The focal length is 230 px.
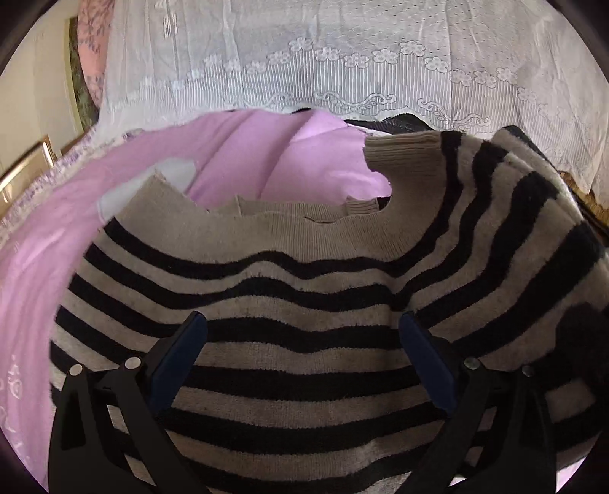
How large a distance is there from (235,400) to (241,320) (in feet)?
0.146

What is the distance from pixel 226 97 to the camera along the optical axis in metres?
0.462

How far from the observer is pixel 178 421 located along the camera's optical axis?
0.270 ft

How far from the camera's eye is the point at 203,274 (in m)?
0.167

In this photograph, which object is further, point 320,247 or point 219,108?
point 219,108

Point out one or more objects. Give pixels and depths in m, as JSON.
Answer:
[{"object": "pink bedsheet", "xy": [247, 159], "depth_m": 0.287}]

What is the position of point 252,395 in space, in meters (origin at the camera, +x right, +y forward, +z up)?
(-0.024, 0.097, -0.071)

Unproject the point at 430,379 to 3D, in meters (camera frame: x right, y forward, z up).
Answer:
(0.050, 0.071, -0.051)

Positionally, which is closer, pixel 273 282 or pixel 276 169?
pixel 273 282

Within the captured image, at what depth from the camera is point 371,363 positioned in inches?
4.49

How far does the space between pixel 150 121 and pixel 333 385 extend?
67.8 cm

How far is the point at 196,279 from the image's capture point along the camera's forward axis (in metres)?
0.164

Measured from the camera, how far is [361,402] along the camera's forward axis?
99 mm

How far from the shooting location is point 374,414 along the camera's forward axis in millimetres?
93

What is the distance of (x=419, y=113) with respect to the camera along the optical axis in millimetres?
398

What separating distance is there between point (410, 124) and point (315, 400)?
531 millimetres

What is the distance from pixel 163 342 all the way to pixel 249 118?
388 millimetres

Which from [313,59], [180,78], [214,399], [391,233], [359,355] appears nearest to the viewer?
[214,399]
